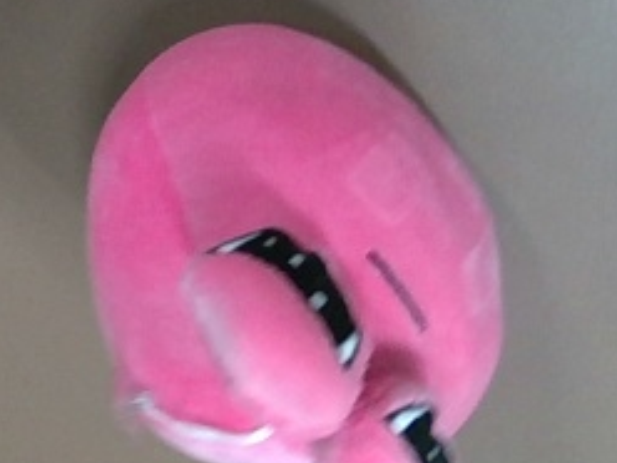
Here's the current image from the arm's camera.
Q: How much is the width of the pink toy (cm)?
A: 16.7cm
